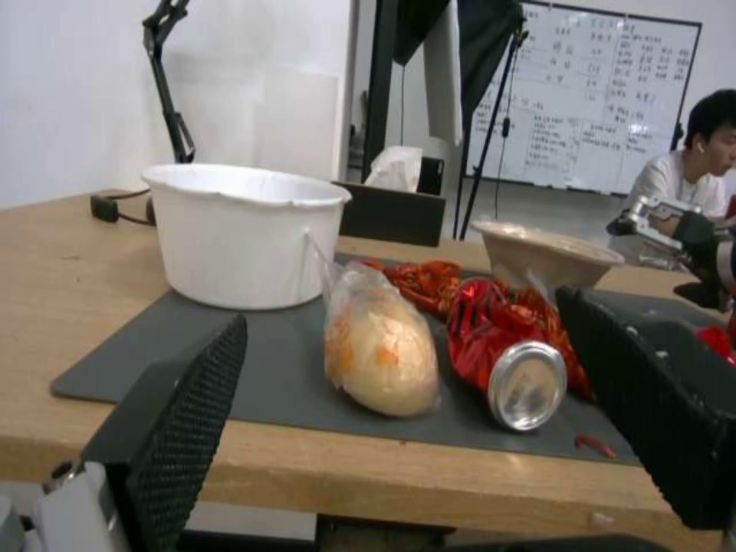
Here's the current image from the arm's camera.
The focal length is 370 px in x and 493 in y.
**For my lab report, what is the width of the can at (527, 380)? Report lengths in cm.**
It's about 5.1 cm across.

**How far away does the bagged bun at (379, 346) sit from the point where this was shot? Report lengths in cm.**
The bagged bun at (379, 346) sits about 24.3 cm away.

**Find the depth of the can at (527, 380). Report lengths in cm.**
24.2 cm, roughly.

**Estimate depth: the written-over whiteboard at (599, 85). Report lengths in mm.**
2420 mm from the camera.

